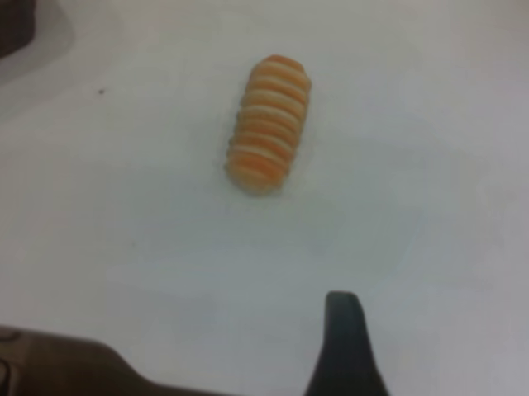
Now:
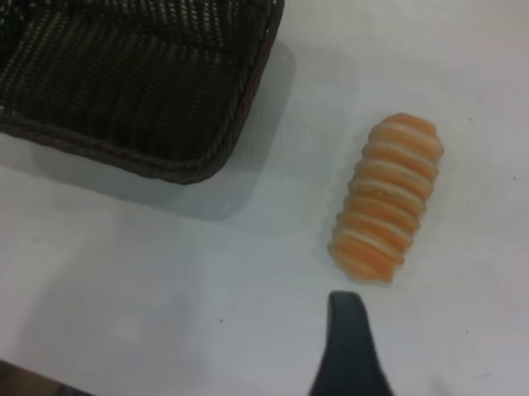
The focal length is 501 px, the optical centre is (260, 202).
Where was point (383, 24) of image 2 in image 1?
out of view
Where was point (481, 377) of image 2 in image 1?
[359, 256]
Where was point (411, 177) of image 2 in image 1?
[287, 101]
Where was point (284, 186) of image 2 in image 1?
[180, 125]
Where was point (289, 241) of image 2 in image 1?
[189, 170]
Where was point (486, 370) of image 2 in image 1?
[362, 251]
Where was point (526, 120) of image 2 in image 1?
[374, 62]
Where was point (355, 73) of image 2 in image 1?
[234, 32]
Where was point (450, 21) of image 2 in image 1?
out of view
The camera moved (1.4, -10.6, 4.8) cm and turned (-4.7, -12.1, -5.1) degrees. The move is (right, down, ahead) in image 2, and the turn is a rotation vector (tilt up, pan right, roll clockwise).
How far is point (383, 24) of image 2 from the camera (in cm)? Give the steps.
In image 1: out of view, so can't triangulate
Estimated depth ≈ 50.7 cm
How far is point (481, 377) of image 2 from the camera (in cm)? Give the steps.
In image 1: (359, 256)
Lens distortion: small
With the camera's turn undone = (359, 256) rotated by (4.7, 12.1, 5.1) degrees = (471, 231)
Disparity in y = 231 - 377 = -146 px
Pixels from centre = 231 - 202 = 29 px
Depth = (focal length * move down - pixels from centre * move ahead) / disparity = (501 * (-10.6) - 29 * 4.8) / (-146) = (-5310.6 - 139.2) / (-146) = -5449.8 / (-146) = 37.3 cm
